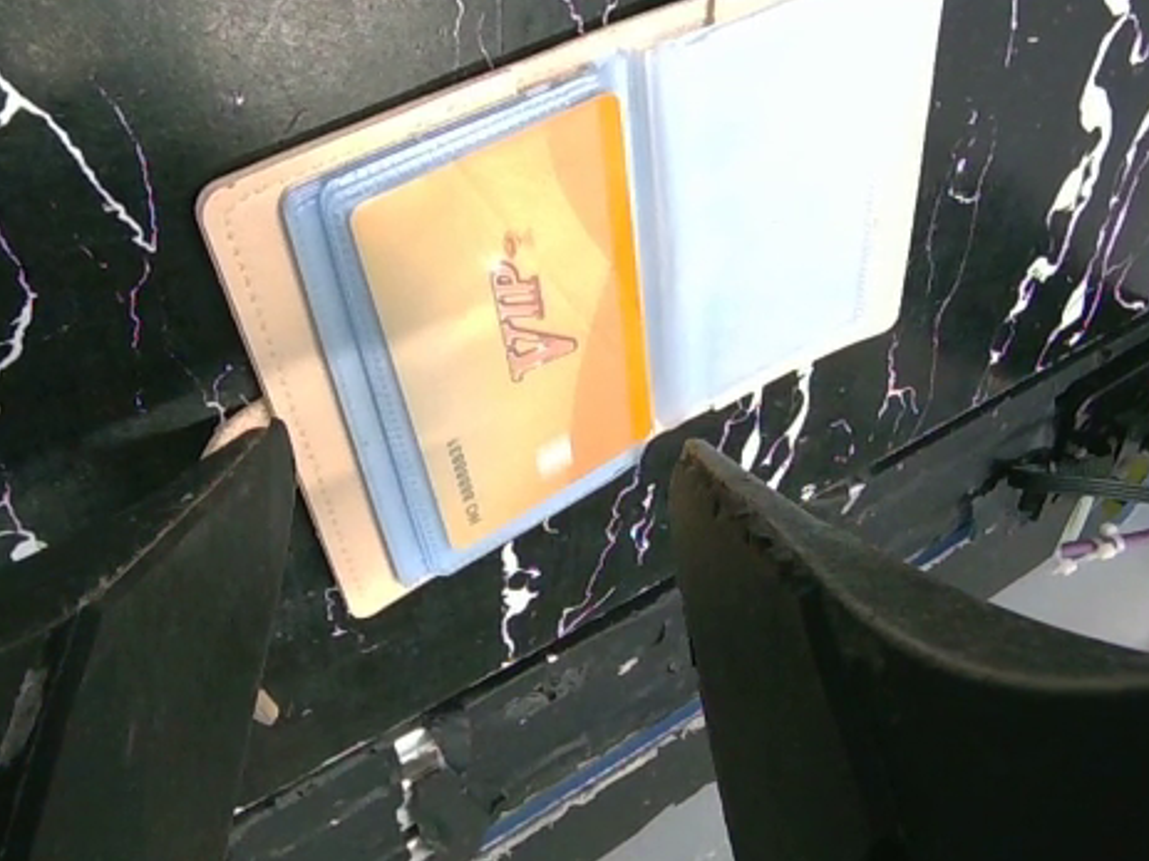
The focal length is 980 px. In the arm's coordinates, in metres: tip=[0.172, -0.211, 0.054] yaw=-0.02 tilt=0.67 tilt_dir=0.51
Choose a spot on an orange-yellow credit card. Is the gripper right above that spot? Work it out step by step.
Orange-yellow credit card: at (497, 256)
Going straight down, the gripper lands at: (376, 353)
Offset right in the picture ≈ 0.024 m
Offset up in the picture ≈ 0.013 m
Picture right, in the arm's axes = (cos(yaw), sin(yaw)) = (cos(-0.02), sin(-0.02)) = (1.000, -0.020)
Picture up, in the arm's axes = (-sin(yaw), cos(yaw)) = (0.020, 1.000)
Move = offset right * picture right + offset up * picture up = 0.024 * (1.000, -0.020) + 0.013 * (0.020, 1.000) = (0.024, 0.013) m
Goal = tip + move = (0.172, -0.211) + (0.024, 0.013) = (0.196, -0.198) m
Distance to move = sqrt(0.024^2 + 0.013^2) = 0.027 m
Lined up (within 0.02 m)? 0.027 >= 0.02, so no
